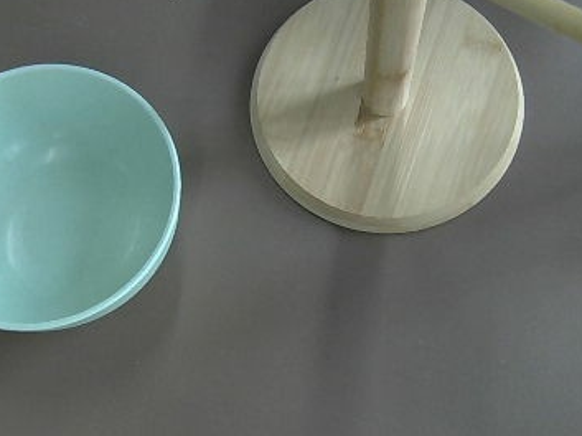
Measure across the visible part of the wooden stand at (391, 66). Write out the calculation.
True size ≈ 14.4 cm
Edges: (309, 3), (511, 157)
Apparent size = √((511 − 309)² + (157 − 3)²) = 254 px
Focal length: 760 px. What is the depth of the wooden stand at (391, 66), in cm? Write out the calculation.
Depth = focal length × true size / apparent size = 760 × 14.4 / 254 = 43.1 cm
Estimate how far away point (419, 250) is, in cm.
40.6
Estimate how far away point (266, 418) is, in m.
0.39
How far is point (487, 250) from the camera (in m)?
0.41
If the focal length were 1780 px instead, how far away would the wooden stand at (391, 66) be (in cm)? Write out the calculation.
Depth = focal length × true size / apparent size = 1780 × 14.4 / 254 = 100.9 cm
